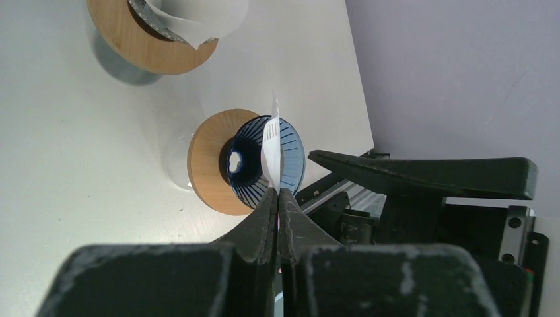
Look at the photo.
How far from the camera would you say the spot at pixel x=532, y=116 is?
The spot at pixel x=532, y=116 sits about 53.7 cm away.
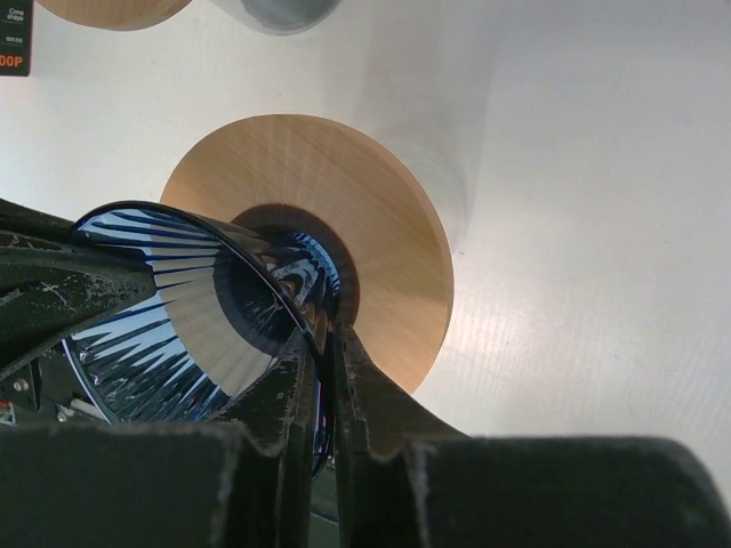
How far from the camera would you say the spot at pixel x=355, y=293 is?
The spot at pixel x=355, y=293 sits about 16.5 cm away.
